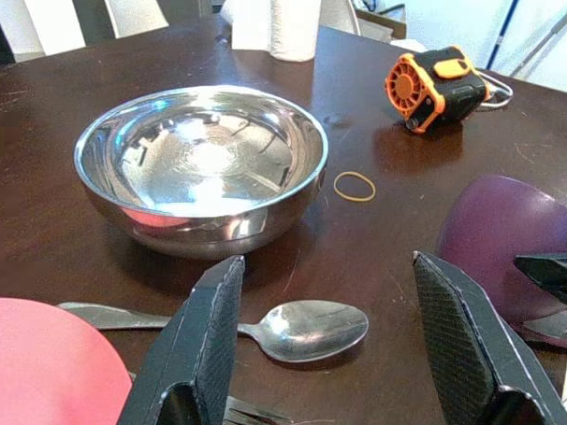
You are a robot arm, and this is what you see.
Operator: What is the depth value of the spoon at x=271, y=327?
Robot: It's about 23.7 centimeters away.
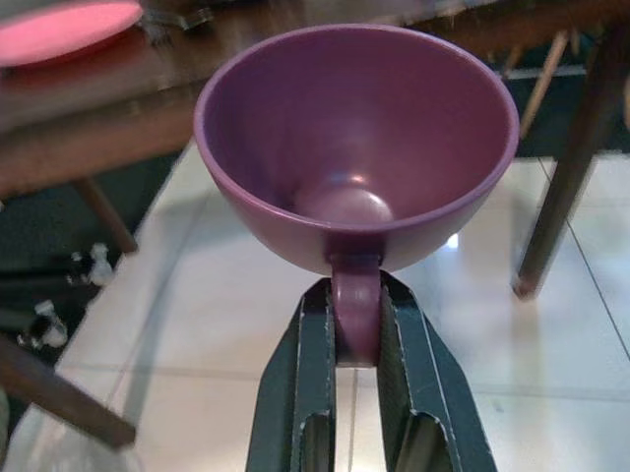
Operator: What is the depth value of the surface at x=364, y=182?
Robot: It's about 16.9 centimeters away.
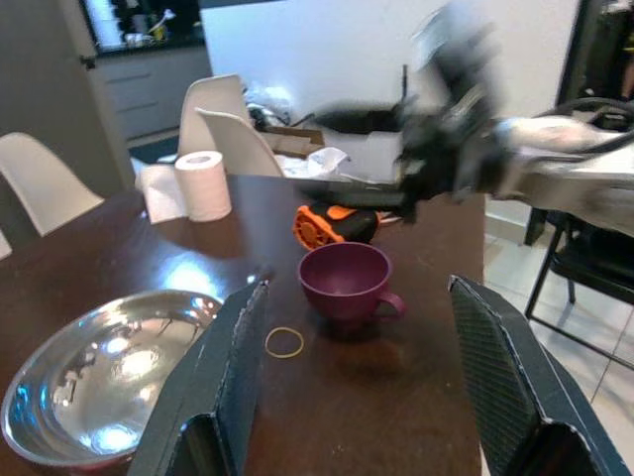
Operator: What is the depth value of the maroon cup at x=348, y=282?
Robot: It's about 46.4 centimeters away.
